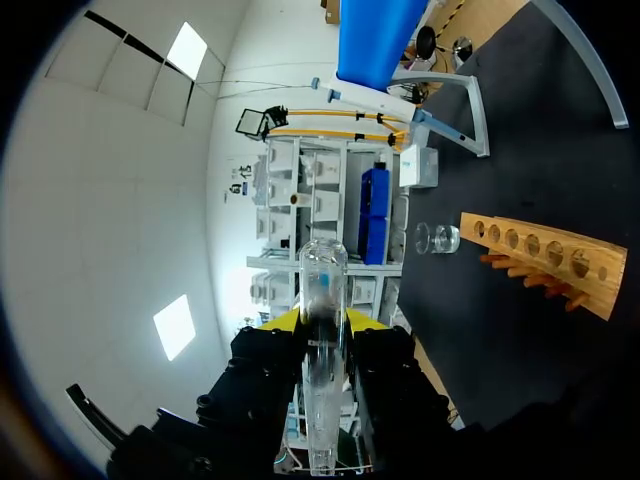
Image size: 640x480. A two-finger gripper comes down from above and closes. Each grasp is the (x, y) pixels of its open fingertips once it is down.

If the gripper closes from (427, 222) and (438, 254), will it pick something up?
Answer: Yes

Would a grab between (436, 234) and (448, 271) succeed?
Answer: No

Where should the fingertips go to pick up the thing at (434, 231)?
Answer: [[431, 258], [433, 218]]

